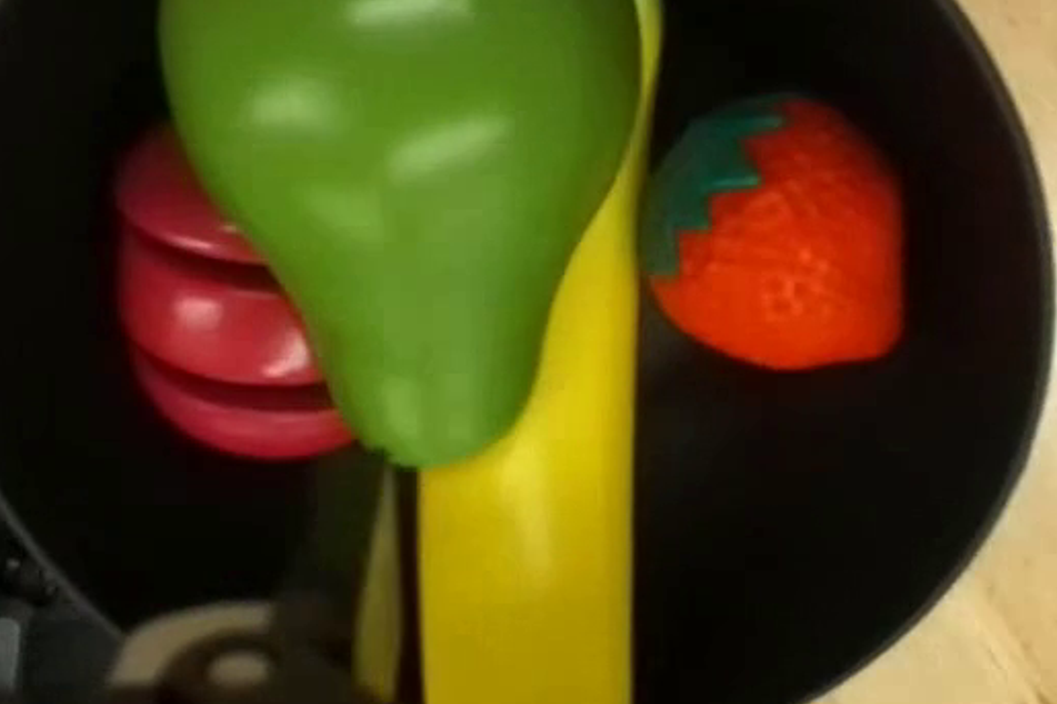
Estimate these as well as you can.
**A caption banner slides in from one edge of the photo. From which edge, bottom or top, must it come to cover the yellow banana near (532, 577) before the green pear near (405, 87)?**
Bottom

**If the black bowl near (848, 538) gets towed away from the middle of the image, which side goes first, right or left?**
Right

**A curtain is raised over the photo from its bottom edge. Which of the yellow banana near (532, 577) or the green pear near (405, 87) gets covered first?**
The yellow banana

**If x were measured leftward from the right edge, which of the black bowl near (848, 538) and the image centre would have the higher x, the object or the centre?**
The centre

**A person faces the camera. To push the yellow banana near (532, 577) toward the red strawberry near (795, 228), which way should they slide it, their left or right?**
Left

